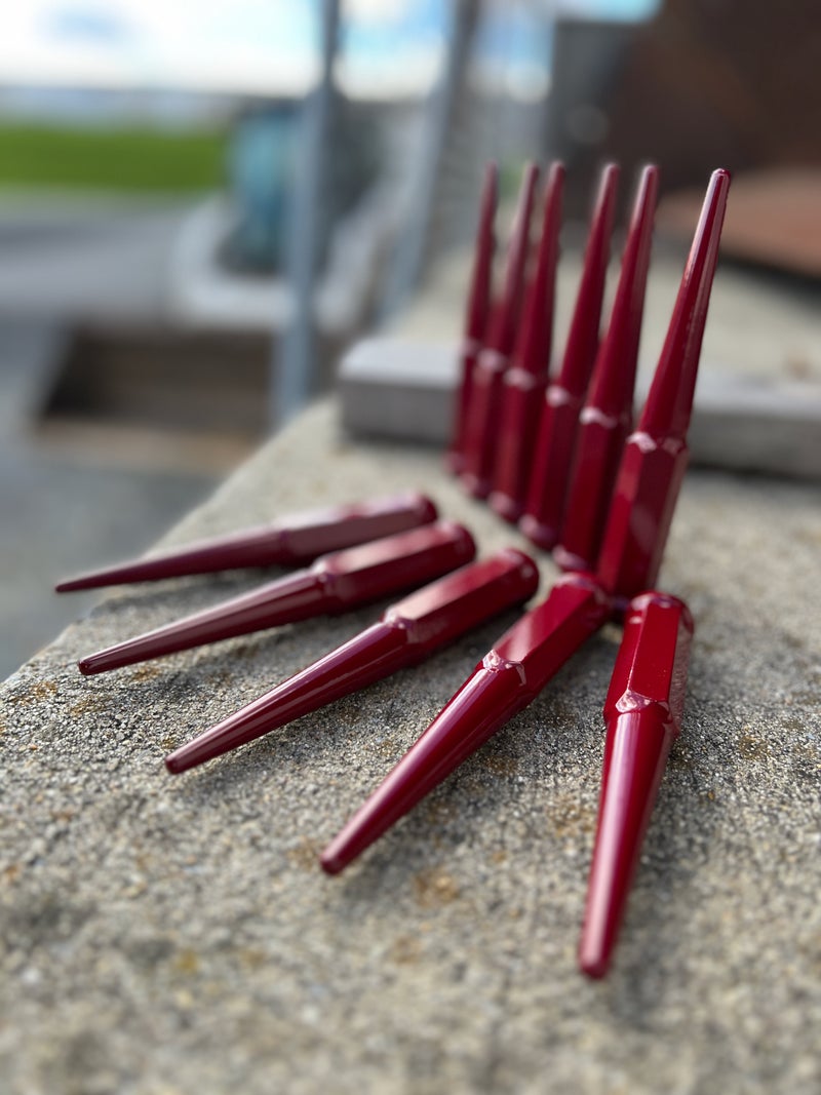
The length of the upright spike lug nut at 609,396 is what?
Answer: 10.8 cm
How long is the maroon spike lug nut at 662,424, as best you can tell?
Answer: 11.1 cm
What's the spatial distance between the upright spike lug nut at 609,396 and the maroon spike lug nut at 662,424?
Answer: 2.4 cm
